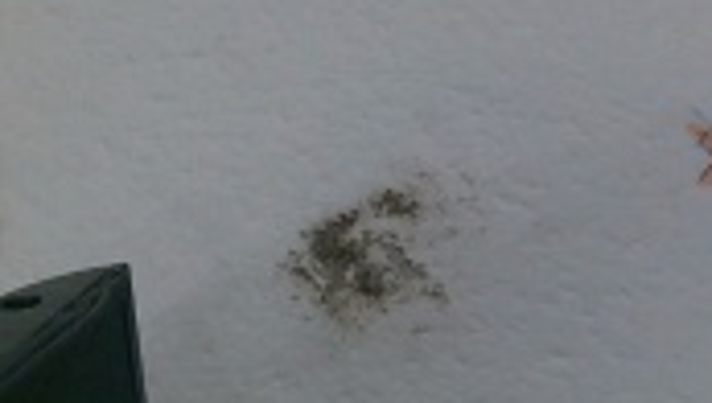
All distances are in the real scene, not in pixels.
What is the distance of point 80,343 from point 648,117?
9.1 centimetres

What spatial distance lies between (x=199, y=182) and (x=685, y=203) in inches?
2.86

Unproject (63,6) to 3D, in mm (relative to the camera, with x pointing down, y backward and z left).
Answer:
(-32, -155, 47)

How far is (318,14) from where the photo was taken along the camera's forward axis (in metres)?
0.150

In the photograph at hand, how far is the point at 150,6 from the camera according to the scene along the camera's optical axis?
15.3 centimetres

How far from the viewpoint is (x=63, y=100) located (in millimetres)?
146

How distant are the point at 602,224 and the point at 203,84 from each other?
0.066 metres

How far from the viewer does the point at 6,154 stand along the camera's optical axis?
142 mm

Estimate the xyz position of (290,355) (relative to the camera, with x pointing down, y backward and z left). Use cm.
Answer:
(2.1, -12.4, 0.9)

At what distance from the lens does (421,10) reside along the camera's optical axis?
0.488 ft

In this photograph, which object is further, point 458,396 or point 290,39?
point 290,39

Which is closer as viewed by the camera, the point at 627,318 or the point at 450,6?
the point at 627,318

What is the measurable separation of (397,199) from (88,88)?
0.172 ft

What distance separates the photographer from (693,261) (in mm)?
125

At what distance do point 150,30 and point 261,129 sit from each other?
0.027 meters

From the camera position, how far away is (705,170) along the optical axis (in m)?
0.131

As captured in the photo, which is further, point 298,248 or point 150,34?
point 150,34

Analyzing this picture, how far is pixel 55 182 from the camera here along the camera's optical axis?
139 mm

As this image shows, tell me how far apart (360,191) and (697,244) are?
51 millimetres

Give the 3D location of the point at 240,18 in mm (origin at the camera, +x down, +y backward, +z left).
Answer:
(-30, -151, 18)

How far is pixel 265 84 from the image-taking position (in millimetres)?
144
